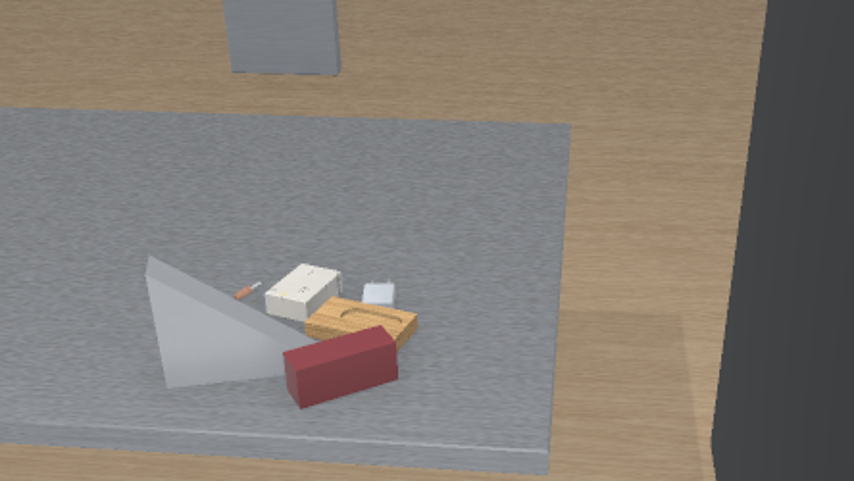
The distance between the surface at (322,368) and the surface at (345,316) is 14.3 centimeters.
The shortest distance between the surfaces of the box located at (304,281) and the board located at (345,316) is 1.1 centimeters.
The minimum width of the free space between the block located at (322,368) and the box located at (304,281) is 11.1 centimeters.
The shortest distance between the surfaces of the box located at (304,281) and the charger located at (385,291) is 2.8 centimeters.
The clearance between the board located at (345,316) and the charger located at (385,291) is 0.8 centimeters.
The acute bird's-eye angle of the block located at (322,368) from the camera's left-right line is 26°.
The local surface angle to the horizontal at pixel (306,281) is 0°.
